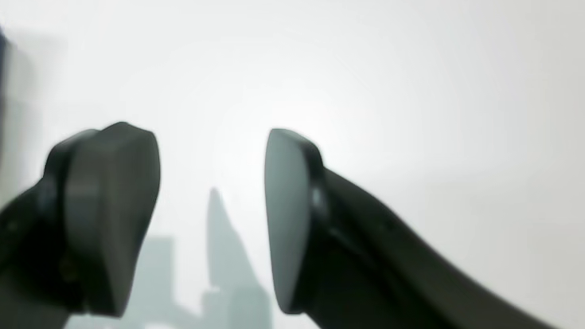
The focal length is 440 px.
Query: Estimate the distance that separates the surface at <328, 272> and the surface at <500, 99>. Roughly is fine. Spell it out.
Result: seventeen centimetres
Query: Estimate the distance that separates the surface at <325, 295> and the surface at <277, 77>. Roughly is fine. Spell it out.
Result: fourteen centimetres
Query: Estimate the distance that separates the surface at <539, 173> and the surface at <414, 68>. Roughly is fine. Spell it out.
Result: eight centimetres
